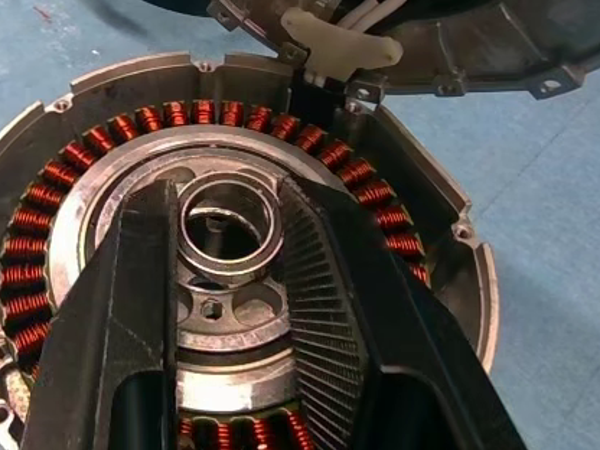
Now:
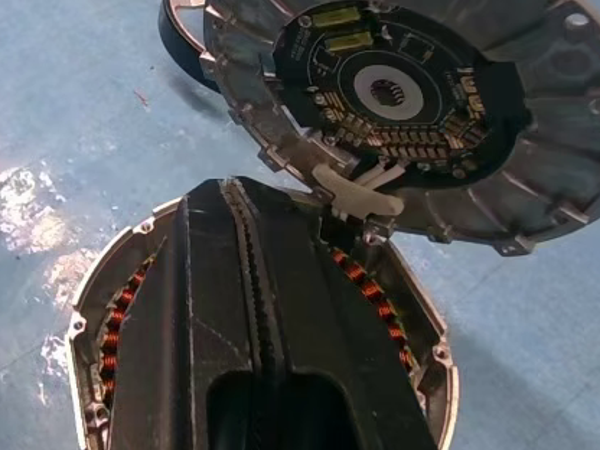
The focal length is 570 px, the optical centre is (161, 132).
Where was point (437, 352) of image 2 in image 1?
[457, 231]
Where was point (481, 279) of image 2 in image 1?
[467, 173]
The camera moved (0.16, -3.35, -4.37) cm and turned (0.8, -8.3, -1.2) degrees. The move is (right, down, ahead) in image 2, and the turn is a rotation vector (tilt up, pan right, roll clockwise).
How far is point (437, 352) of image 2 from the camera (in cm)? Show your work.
Same point in image 1: (457, 231)
Lens distortion: small
Corrected for the turn = (457, 231) rotated by (-0.8, 8.3, 1.2) degrees = (570, 257)
Parallax in x = 570 - 437 = 133 px
Pixels from centre = 570 - 161 = 409 px
Depth = (focal length × move right - pixels from centre × move ahead) / parallax = (570 × 0.16 - 409 × (-4.37)) / 133 = (91.2 - (-1787.33)) / 133 = 1878.53 / 133 = 14.1 cm
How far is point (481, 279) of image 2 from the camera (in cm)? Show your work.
Same point in image 1: (467, 173)
Lens distortion: small
Corrected for the turn = (467, 173) rotated by (-0.8, 8.3, 1.2) degrees = (583, 193)
Parallax in x = 583 - 481 = 102 px
Pixels from centre = 583 - 161 = 422 px
Depth = (focal length × move right - pixels from centre × move ahead) / parallax = (570 × 0.16 - 422 × (-4.37)) / 102 = (91.2 - (-1844.14)) / 102 = 1935.34 / 102 = 19.0 cm
